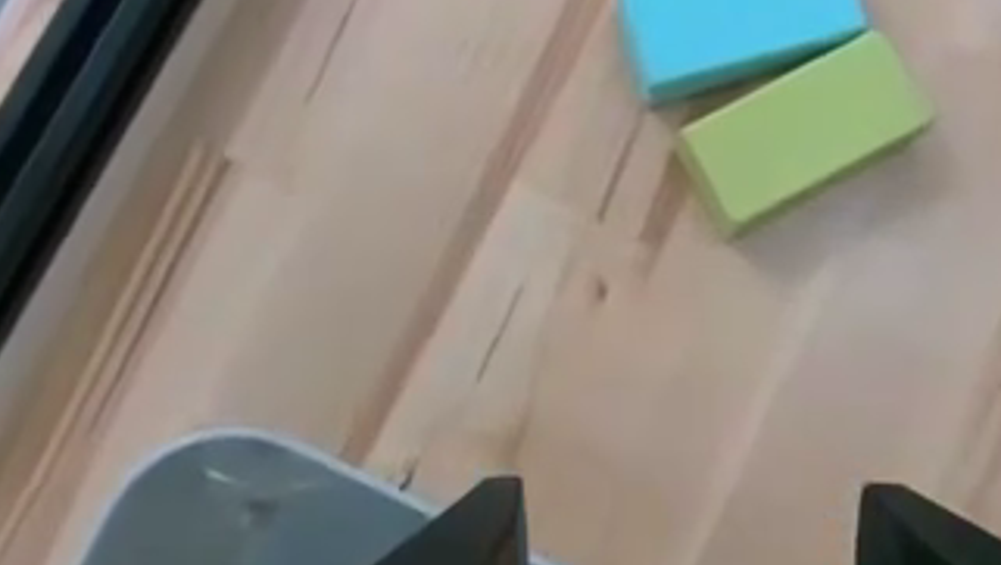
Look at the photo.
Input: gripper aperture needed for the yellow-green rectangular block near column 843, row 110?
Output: About 30 millimetres.
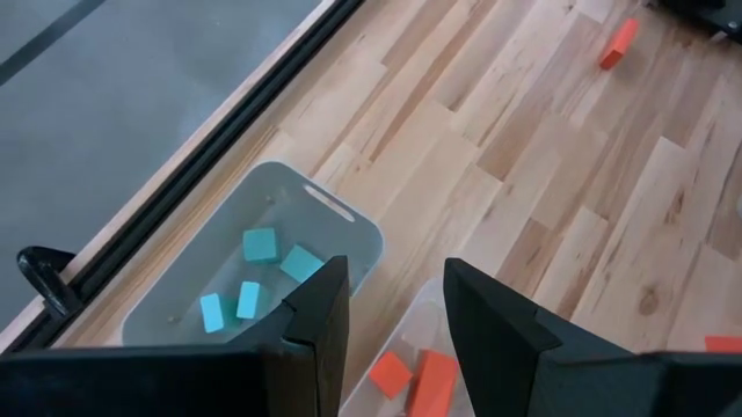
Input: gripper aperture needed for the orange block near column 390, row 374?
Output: About 28 millimetres.
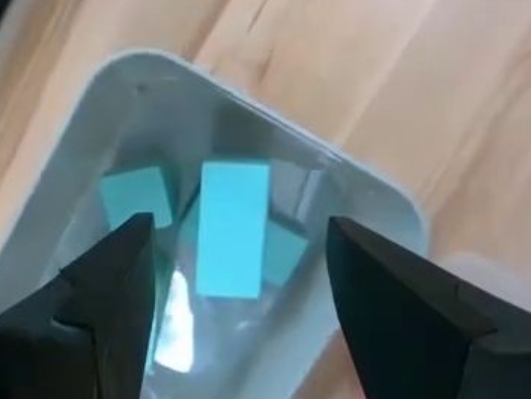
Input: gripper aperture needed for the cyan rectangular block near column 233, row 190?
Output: About 30 millimetres.
